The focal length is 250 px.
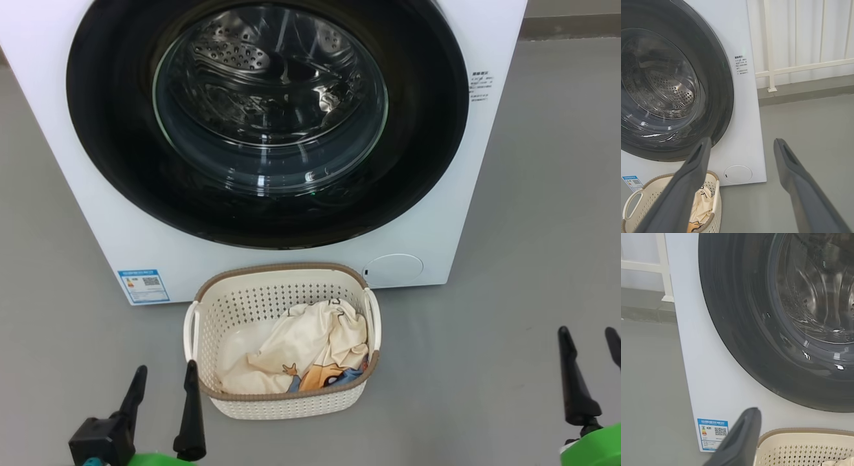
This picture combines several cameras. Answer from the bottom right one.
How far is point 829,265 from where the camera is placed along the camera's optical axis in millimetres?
414

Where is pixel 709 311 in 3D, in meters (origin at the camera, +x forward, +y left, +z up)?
(0.416, 0.039, 0.057)

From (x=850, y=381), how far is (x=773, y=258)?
248 mm

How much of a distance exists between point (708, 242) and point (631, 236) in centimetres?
93.3

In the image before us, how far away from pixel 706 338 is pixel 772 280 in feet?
0.499

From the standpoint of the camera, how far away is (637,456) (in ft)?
2.207

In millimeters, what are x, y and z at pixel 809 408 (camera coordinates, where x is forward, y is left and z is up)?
(514, -148, -126)

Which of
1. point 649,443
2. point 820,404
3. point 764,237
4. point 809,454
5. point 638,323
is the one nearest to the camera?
point 764,237

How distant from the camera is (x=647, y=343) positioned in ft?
3.837

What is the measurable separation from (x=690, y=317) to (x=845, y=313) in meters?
0.275

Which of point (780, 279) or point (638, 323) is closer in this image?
point (780, 279)

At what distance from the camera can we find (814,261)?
41.6cm

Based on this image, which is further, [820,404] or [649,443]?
[649,443]

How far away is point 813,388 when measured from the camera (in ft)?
1.456

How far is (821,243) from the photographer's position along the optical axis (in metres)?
0.396

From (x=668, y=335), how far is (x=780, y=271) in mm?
895

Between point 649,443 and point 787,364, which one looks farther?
point 649,443

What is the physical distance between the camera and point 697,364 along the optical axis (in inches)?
19.75

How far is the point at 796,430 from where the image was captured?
53.4cm

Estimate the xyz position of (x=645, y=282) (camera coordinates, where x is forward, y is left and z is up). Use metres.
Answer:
(1.306, 0.394, 0.295)

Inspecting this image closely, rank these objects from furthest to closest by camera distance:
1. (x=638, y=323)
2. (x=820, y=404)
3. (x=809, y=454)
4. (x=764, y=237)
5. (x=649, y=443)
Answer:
(x=638, y=323)
(x=649, y=443)
(x=809, y=454)
(x=820, y=404)
(x=764, y=237)

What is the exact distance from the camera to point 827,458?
0.541 metres

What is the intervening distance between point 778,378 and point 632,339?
2.959 feet
